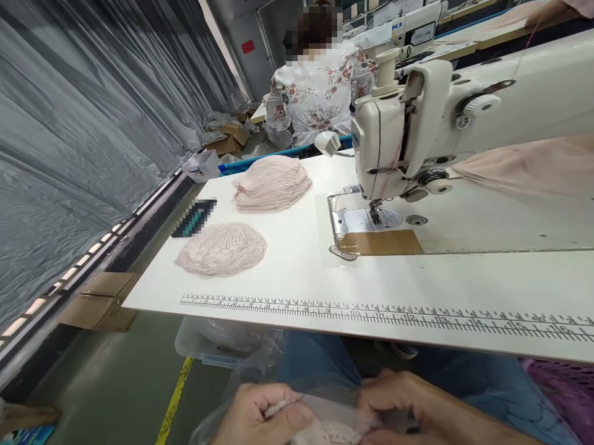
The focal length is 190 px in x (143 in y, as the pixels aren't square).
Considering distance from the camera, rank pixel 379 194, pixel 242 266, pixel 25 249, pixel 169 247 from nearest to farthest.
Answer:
pixel 379 194
pixel 242 266
pixel 169 247
pixel 25 249

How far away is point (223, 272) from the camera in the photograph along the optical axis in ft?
1.008

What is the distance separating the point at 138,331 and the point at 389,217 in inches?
79.07

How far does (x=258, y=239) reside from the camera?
346 mm

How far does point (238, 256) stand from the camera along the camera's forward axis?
1.017ft

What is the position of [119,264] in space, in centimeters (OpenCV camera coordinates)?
(-146.6, 47.5, 132.4)

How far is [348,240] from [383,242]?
4.6 centimetres

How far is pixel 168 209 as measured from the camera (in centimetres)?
195.3

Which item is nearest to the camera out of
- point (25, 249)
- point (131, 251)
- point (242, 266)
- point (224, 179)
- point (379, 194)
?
point (379, 194)

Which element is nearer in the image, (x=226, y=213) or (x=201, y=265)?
(x=201, y=265)

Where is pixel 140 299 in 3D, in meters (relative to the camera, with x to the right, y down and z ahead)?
(-0.279, 0.188, 0.298)

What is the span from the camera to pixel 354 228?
0.346 m

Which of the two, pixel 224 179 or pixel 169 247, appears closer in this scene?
pixel 169 247

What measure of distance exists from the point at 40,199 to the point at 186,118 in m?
2.258

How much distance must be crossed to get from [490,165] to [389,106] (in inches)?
11.78

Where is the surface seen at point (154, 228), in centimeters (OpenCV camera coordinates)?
(-150.9, 8.3, 177.5)

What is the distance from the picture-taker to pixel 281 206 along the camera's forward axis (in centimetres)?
41.7

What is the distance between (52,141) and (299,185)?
190.5 cm

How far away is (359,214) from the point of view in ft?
1.212

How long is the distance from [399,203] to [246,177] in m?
0.330

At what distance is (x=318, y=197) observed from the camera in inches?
16.72

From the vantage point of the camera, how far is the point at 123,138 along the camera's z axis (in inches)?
59.49

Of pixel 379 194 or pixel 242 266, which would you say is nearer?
pixel 379 194
